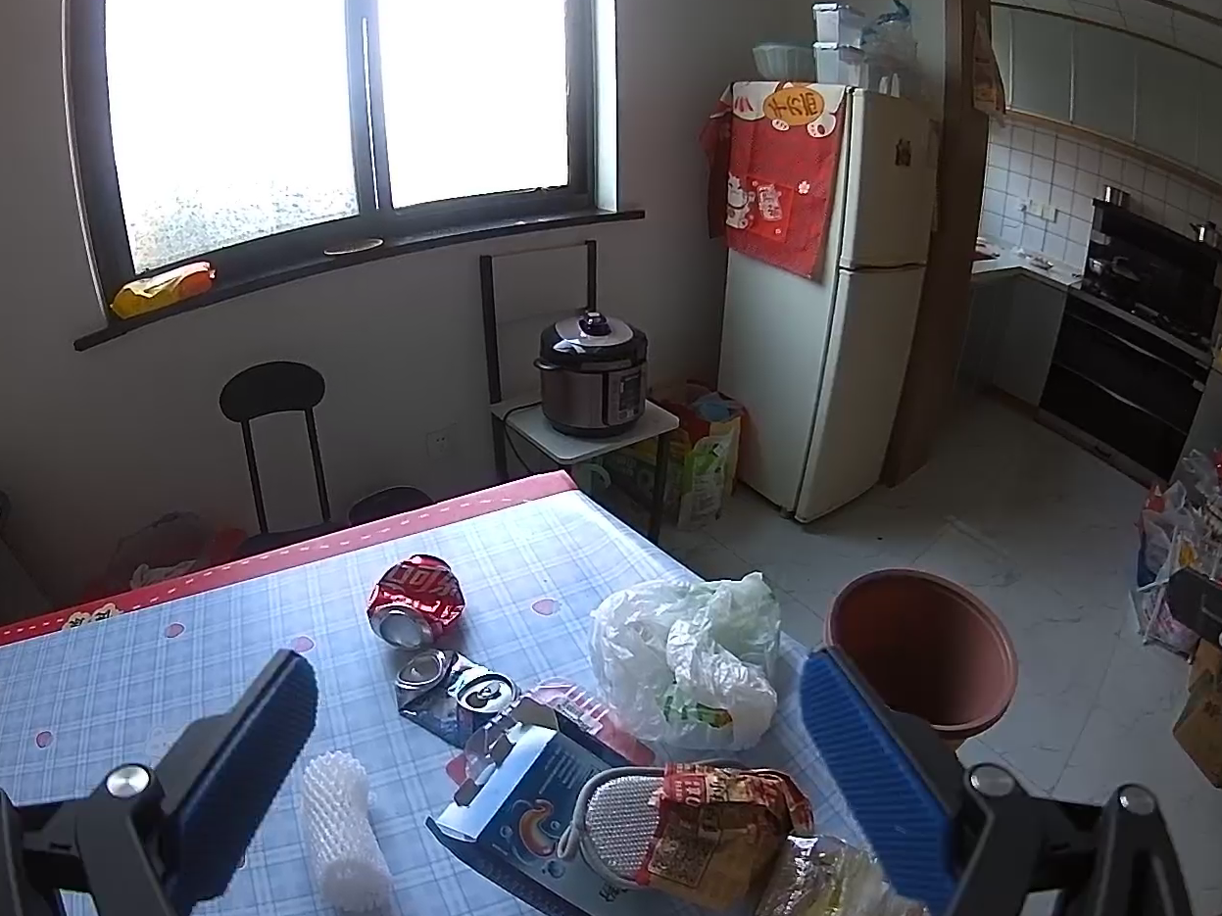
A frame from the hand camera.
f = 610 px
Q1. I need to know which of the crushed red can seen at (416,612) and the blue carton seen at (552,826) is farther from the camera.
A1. the crushed red can

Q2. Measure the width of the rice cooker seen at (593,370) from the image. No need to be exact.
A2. 266 millimetres

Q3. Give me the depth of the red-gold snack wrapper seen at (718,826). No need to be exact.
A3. 332 millimetres

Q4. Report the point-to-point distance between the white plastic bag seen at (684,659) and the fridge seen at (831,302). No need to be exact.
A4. 1377 millimetres

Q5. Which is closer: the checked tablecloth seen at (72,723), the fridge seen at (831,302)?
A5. the checked tablecloth

